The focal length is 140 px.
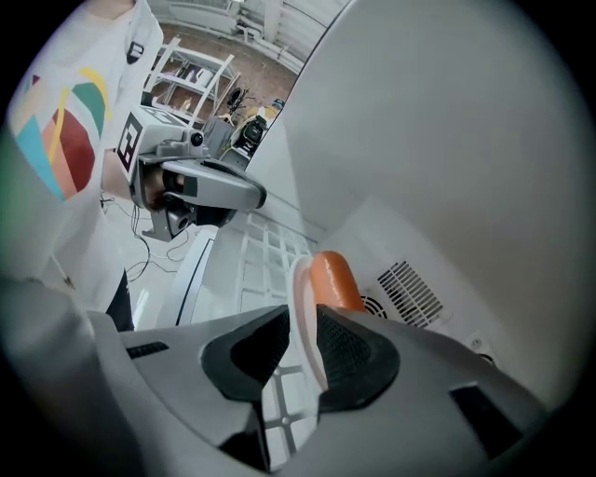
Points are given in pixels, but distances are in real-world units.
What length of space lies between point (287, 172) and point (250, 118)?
4.786 ft

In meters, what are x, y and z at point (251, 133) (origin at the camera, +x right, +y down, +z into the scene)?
(-0.474, -1.030, 1.188)

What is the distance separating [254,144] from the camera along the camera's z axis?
1.277 metres

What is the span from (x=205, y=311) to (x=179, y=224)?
0.234 meters

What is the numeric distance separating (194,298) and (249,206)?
374 mm

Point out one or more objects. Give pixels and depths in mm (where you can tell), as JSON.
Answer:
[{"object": "white plate", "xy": [301, 279]}, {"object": "orange sausage", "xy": [334, 277], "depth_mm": 130}]

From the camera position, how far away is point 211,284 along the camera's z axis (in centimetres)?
29.0

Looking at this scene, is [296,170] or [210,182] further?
[296,170]

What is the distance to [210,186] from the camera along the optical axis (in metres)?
0.117

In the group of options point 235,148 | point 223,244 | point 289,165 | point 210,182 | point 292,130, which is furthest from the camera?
point 235,148

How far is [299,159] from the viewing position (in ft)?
0.626

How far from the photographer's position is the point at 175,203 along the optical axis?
0.143m

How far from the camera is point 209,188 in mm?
118

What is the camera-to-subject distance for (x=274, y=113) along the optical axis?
1.238 metres

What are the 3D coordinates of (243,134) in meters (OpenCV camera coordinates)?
(-0.586, -1.073, 1.236)

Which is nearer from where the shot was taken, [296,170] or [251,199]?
[251,199]

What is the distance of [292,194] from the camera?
22.6cm

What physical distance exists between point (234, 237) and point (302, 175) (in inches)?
5.86
